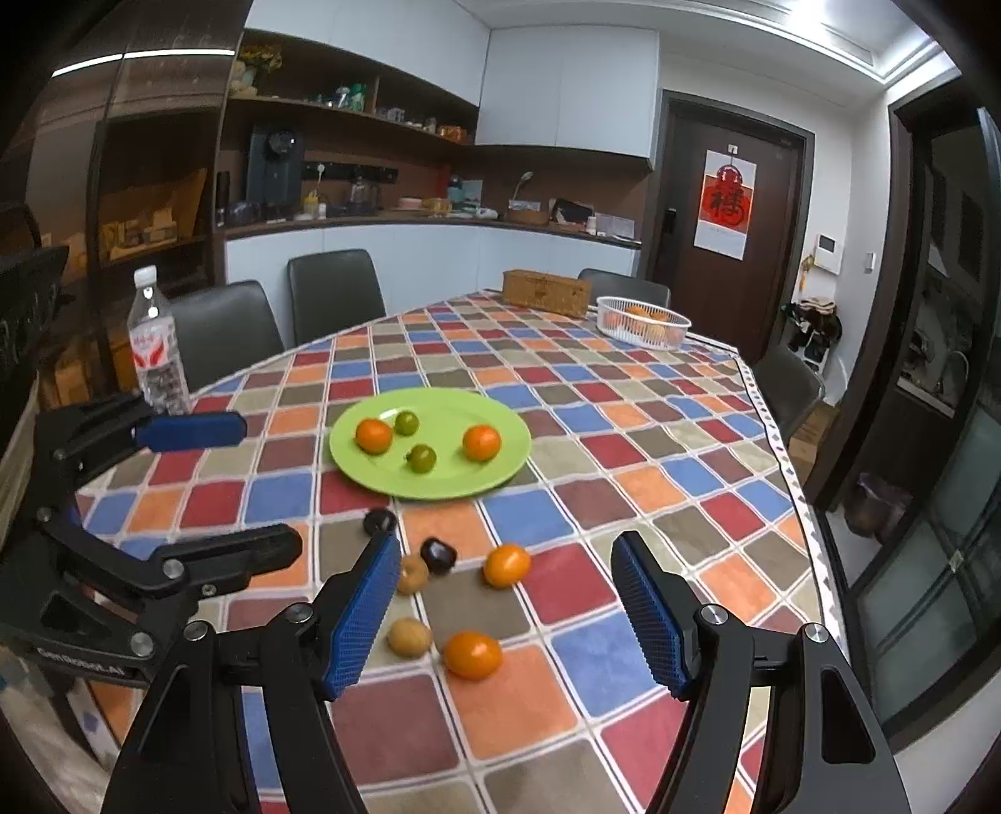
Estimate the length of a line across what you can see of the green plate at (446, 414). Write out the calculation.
Physical size ≈ 21.5 cm
Opposite edges: (328, 443), (530, 443)
Size in the image = 530 - 328 = 202 px
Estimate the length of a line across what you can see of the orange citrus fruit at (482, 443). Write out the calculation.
Physical size ≈ 3.8 cm
Opposite edges: (462, 443), (500, 443)
Size in the image = 500 - 462 = 38 px
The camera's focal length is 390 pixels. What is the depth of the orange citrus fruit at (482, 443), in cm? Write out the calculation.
Depth = focal length * physical size / size in the image = 390 * 3.8 / 38 = 39.0 cm
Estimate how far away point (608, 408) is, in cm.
55.9
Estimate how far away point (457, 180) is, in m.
2.180
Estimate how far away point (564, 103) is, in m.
1.508
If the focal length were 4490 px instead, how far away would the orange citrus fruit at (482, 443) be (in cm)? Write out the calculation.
Depth = focal length * physical size / size in the image = 4490 * 3.8 / 38 = 449.0 cm
